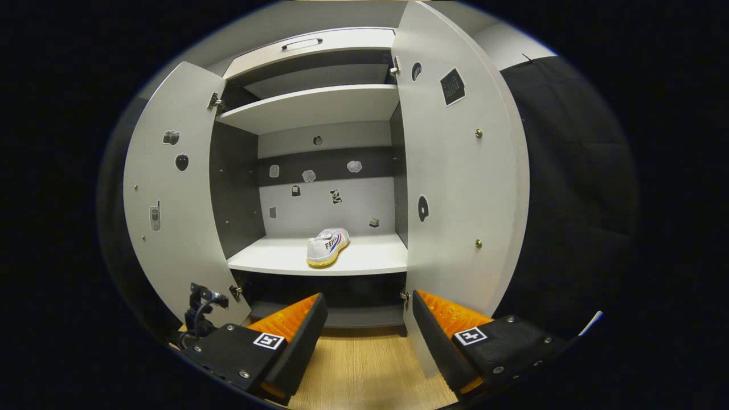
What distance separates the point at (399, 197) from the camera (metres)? Close to 0.547m.
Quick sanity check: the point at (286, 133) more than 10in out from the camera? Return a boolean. true
